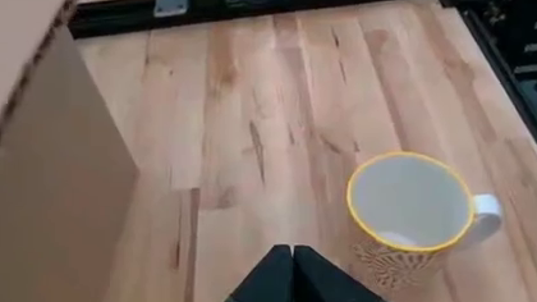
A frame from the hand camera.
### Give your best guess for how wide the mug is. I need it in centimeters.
9.2 centimeters

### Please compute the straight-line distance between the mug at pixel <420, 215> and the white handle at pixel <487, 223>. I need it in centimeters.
5.3 centimeters

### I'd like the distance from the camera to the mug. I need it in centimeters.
29.0 centimeters

